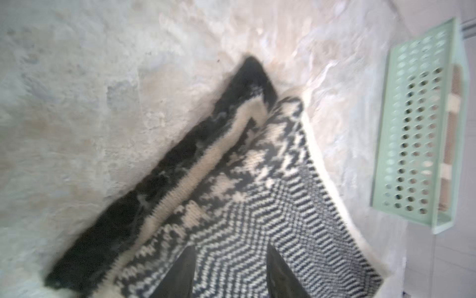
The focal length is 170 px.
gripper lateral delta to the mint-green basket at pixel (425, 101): 13.0 in to the right
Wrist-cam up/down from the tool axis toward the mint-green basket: up
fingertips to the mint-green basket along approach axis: 9.0 in
